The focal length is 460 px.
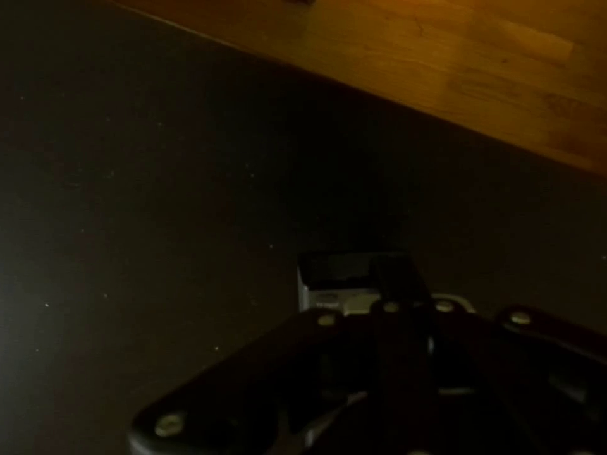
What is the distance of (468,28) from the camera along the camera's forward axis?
1.051 m

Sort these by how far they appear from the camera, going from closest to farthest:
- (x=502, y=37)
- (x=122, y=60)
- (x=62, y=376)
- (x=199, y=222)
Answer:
(x=122, y=60), (x=199, y=222), (x=62, y=376), (x=502, y=37)

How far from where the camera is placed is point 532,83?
1.097 m

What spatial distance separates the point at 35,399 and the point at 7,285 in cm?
5.7

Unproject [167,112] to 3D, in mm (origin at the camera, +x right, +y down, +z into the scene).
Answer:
(-51, -43, 174)

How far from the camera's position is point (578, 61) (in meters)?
1.084

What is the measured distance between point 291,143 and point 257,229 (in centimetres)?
3.8

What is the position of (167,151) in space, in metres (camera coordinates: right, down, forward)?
(-0.052, -0.029, 0.179)

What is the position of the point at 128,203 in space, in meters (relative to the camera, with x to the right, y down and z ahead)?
(-0.069, -0.009, 0.185)

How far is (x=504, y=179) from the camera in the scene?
18.7 cm

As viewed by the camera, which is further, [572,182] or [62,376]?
[62,376]

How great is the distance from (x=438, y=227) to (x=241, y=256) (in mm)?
83

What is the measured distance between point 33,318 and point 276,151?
12.7cm

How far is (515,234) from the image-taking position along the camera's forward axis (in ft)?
0.636

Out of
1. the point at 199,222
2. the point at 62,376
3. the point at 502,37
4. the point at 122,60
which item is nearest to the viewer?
the point at 122,60

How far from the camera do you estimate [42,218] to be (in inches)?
7.32

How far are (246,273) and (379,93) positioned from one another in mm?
978

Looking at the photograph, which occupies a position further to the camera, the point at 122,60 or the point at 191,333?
the point at 191,333

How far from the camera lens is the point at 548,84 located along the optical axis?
1.100 meters

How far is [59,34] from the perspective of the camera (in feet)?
0.539

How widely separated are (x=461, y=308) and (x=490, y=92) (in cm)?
110.8

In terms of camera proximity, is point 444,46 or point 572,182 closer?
point 572,182

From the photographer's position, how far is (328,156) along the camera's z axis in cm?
18.2
